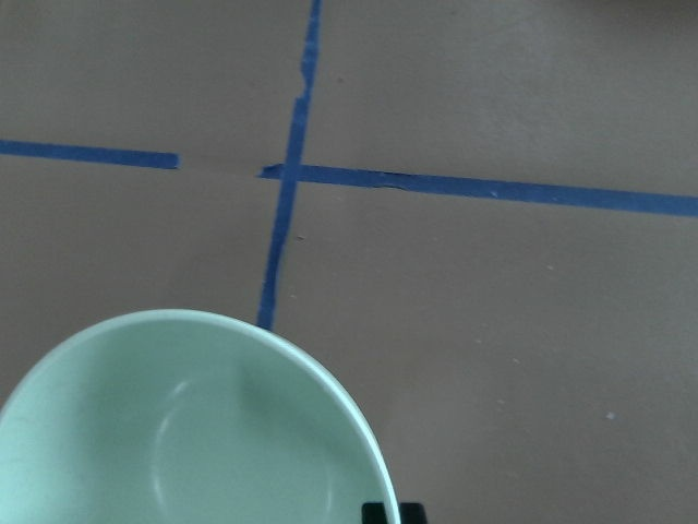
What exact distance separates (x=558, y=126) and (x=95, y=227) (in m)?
0.274

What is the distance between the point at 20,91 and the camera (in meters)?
0.338

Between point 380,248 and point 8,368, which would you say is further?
point 8,368

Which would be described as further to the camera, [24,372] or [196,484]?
[24,372]

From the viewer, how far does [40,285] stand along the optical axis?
1.016ft

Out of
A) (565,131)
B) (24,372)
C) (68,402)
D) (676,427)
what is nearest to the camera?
(68,402)

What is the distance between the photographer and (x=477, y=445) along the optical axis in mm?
246

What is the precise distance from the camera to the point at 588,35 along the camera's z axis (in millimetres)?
269

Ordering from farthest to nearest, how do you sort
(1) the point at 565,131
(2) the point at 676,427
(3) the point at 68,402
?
(1) the point at 565,131
(2) the point at 676,427
(3) the point at 68,402

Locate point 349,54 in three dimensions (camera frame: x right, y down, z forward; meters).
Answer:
(0.000, -0.121, 0.295)

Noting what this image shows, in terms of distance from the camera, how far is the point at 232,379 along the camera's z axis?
19.8 centimetres

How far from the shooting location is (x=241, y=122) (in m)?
0.301

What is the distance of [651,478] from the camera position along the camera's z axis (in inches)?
9.05

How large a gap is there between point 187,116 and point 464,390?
22.7 centimetres

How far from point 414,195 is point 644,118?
0.400 ft

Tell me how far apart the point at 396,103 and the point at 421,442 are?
183mm

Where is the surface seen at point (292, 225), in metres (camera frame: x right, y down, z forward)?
(-0.032, -0.020, 0.284)

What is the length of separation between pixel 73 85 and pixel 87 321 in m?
0.156

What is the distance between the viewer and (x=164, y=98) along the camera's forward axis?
31.5 centimetres

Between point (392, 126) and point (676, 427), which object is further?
point (392, 126)

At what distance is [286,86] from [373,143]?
6.6 cm

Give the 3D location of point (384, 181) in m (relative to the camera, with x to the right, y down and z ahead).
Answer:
(0.019, -0.043, 0.278)

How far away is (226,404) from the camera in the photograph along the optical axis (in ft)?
0.652
